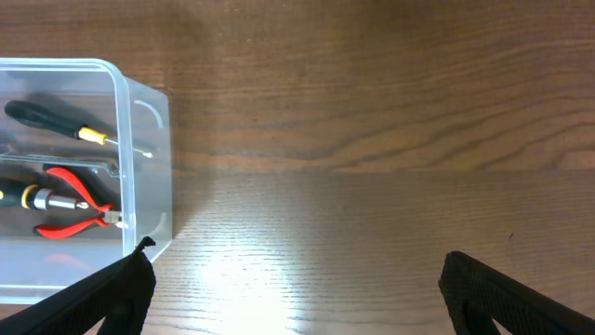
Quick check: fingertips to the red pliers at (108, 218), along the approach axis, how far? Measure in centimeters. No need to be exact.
19 cm
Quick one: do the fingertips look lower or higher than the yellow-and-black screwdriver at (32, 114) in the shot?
lower
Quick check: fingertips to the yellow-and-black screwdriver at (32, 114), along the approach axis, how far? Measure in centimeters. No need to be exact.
23 cm
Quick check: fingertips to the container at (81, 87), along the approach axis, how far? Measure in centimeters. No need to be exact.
25 cm
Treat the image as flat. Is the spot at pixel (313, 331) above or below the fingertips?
below
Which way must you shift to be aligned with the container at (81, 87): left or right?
left
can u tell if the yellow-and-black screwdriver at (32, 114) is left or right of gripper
left
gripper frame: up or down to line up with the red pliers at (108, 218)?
down
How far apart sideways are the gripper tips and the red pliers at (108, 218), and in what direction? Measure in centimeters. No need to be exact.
20 cm to the left
